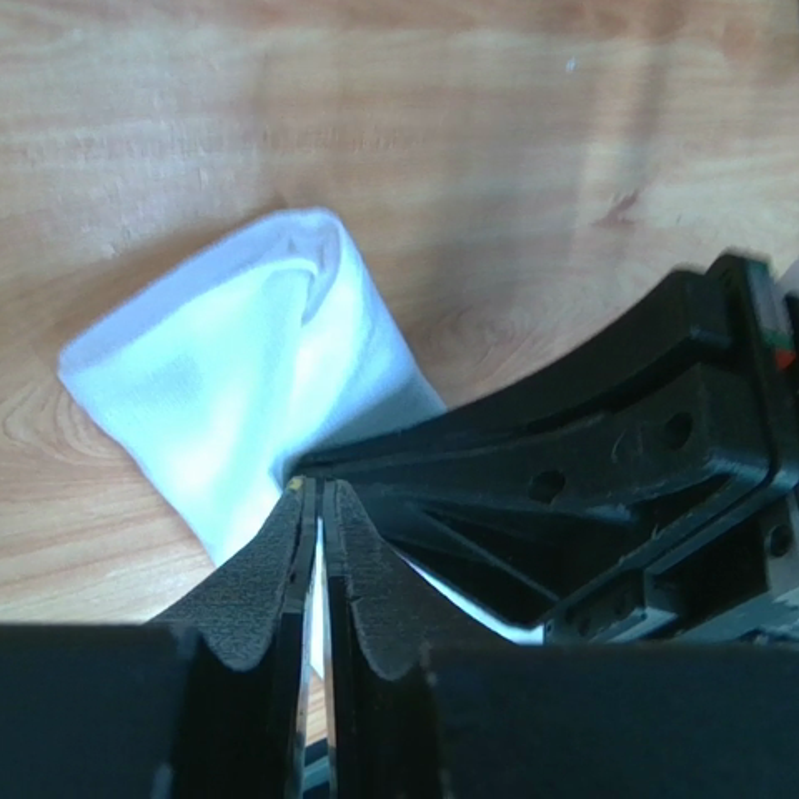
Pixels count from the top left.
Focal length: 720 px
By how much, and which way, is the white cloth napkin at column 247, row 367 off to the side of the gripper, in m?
Should be 0.018m to the left.
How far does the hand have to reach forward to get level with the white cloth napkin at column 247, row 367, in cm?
4.0cm forward.
